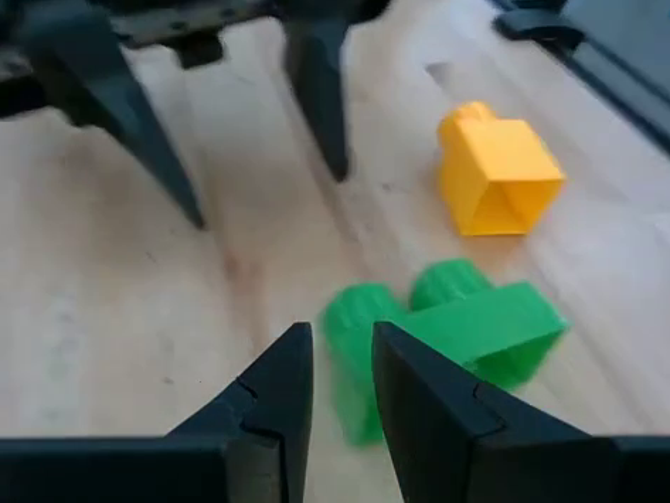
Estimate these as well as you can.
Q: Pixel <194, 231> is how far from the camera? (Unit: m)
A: Looks like 0.179 m.
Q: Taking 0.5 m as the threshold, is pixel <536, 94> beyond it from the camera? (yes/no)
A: No
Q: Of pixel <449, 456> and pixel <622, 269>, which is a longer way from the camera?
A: That would be pixel <622, 269>.
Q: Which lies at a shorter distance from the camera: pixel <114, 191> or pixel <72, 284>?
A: Closer: pixel <72, 284>
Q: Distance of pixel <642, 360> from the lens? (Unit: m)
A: Pixel <642, 360> sits about 0.167 m away.
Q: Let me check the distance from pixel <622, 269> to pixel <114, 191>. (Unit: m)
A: Roughly 0.211 m.
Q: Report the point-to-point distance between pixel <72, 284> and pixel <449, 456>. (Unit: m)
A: 0.143 m
